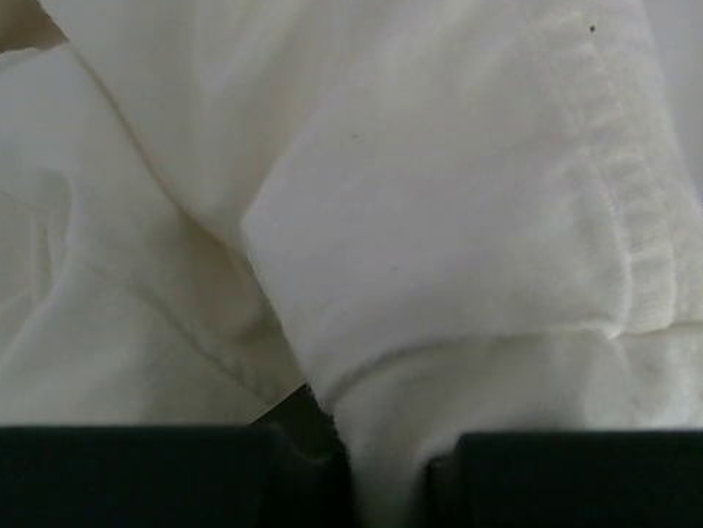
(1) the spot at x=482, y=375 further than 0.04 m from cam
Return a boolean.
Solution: True
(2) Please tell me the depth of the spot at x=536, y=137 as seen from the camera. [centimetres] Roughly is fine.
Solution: About 9 cm.
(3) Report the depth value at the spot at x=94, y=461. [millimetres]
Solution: About 34 mm.
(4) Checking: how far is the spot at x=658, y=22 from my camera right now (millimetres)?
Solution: About 429 mm.
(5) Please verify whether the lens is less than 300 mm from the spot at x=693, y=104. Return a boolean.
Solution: False
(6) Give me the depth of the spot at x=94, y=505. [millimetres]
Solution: About 33 mm.
